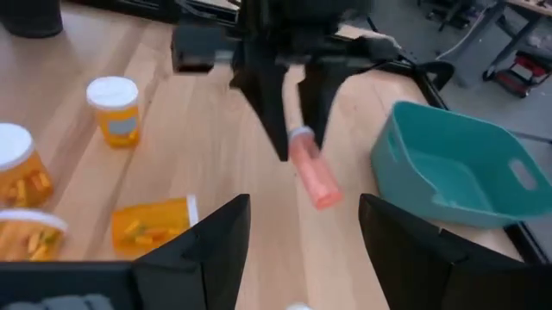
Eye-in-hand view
In a photo editor, should I drag the small pink bottle at (313, 169) left or right to bring it horizontally closer to the cap at (112, 90)?
left
After exchanging the two side halves of this picture, would the right half contain the cap at (112, 90)?
yes
If the image is read out row by row starting from the top, is the cap at (112, 90) reached after the small pink bottle at (313, 169)?
no
